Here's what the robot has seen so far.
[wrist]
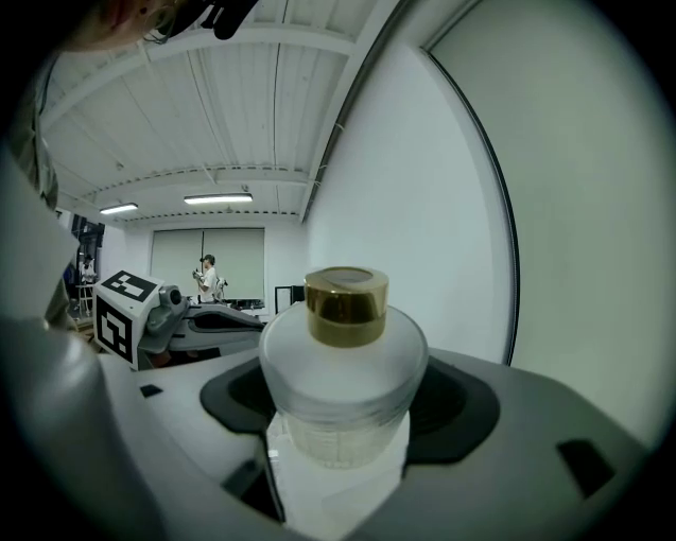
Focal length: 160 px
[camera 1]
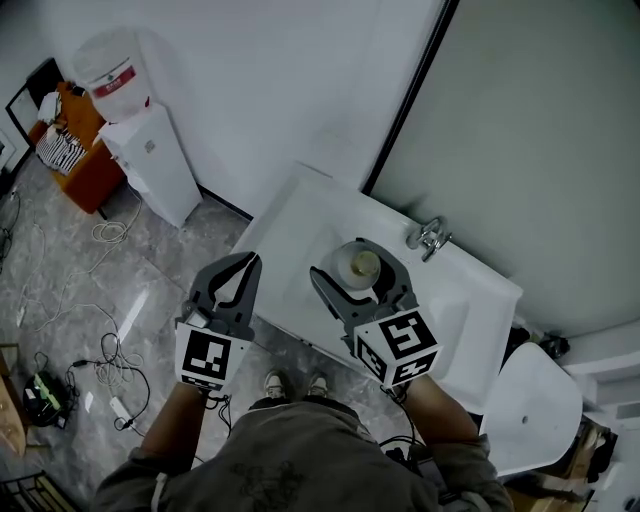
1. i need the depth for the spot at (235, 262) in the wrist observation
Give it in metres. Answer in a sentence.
The spot at (235, 262) in the wrist observation sits 3.76 m from the camera.
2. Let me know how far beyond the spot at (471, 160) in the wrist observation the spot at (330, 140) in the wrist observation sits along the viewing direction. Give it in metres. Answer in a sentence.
Relative to the camera, the spot at (330, 140) in the wrist observation is deeper than the spot at (471, 160) in the wrist observation by 1.26 m.
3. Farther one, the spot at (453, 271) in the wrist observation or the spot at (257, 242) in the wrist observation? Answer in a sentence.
Between the spot at (453, 271) in the wrist observation and the spot at (257, 242) in the wrist observation, the object deeper in the scene is the spot at (257, 242) in the wrist observation.
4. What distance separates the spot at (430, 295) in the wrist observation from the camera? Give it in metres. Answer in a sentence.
From where the picture was taken, the spot at (430, 295) in the wrist observation is about 0.49 m away.
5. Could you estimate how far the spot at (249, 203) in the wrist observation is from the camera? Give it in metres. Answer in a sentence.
Measured from the camera, the spot at (249, 203) in the wrist observation is 3.18 m away.
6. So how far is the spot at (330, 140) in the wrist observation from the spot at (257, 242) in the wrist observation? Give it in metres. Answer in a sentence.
Between the spot at (330, 140) in the wrist observation and the spot at (257, 242) in the wrist observation, the distance is 3.17 m.
